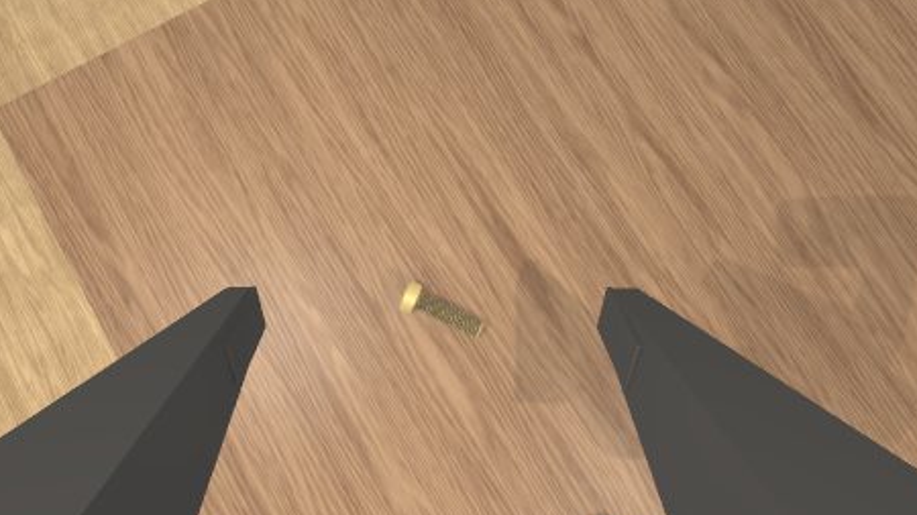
After going 80 millimeters forward, am I still short of the bolt? -> Yep.
How far from the tips of my gripper is the surface at 188,161, in millimeters? No need to be exact. -> 346
What lateral correction lines the TCP up with the bolt, in millimeters? No need to be exact. Positive means right. -> 10
